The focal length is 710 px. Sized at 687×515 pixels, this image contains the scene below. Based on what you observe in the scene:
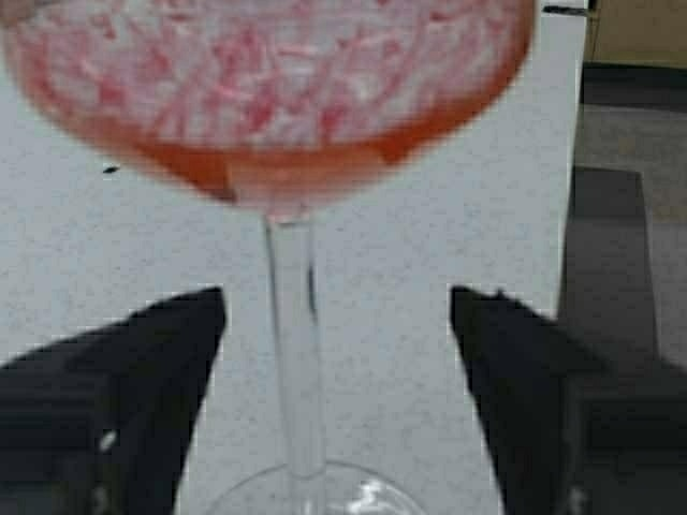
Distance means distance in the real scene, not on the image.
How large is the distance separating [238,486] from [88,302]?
12.4 centimetres

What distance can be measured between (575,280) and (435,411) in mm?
1669

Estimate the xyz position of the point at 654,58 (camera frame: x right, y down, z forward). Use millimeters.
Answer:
(1351, -968, 3142)

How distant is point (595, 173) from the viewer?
2308 mm

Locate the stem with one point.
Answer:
[295, 355]

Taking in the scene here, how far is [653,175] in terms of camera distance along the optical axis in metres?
2.292

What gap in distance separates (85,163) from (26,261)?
107 mm

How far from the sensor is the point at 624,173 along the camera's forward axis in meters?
2.289

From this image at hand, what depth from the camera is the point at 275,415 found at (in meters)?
0.232

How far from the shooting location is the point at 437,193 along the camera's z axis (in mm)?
358

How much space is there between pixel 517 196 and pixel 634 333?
139.4 cm

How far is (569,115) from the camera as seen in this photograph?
44.1 cm

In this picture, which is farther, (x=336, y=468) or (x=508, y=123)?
(x=508, y=123)

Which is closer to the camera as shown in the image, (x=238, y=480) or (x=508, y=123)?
(x=238, y=480)

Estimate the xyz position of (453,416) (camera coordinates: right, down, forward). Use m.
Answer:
(0.034, 0.044, 0.227)

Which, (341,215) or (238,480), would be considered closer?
(238,480)

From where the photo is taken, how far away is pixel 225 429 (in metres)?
0.228

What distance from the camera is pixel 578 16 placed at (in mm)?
641
